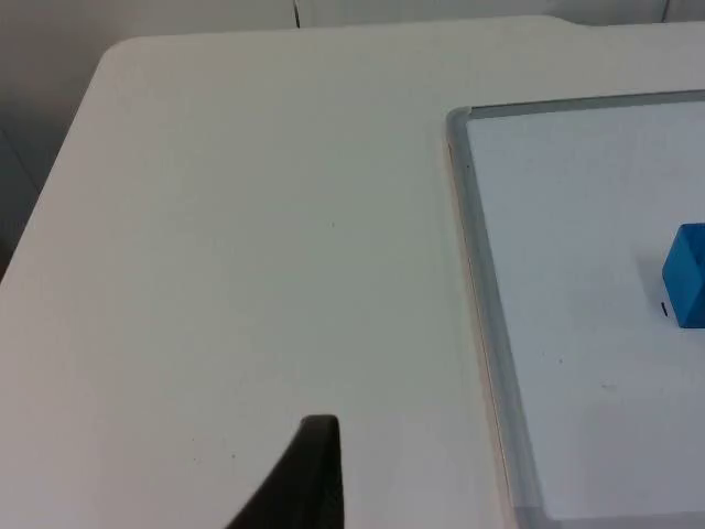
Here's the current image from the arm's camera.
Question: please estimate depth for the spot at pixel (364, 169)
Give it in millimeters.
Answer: 579 millimeters

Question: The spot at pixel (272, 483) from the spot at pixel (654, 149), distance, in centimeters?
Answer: 55.8 centimeters

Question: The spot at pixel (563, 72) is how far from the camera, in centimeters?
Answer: 65.2 centimeters

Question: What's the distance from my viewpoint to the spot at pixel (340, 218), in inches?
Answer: 21.3 inches

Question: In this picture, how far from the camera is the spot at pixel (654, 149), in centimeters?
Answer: 56.9 centimeters

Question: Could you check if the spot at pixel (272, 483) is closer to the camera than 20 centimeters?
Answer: yes

